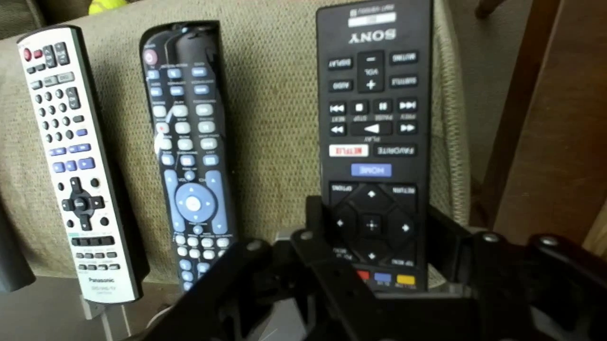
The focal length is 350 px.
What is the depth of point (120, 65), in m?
0.252
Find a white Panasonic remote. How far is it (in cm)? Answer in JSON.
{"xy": [78, 175], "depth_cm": 24.2}
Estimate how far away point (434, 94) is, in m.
0.198
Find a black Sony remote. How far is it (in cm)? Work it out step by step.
Position in the image: (372, 156)
Endpoints: (319, 144), (429, 146)
Span in pixels = sqrt((429 - 319)**2 + (146 - 144)**2) = 110 px
Actual span ~ 4.3 cm
Distance from the camera = focal length * actual span / span in pixels = 350 * 4.3 / 110 = 13.7 cm
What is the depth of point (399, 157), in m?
0.134
